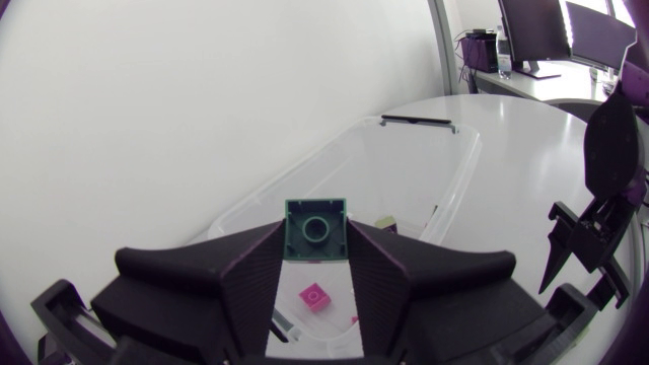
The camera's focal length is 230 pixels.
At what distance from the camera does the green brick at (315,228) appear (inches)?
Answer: 4.4 in
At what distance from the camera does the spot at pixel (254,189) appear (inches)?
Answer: 23.5 in
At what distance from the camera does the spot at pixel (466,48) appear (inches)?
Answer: 40.1 in
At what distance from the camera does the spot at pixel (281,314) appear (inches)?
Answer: 4.8 in
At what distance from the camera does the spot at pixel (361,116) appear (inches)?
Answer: 31.9 in
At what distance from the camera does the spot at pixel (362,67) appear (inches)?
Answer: 30.3 in
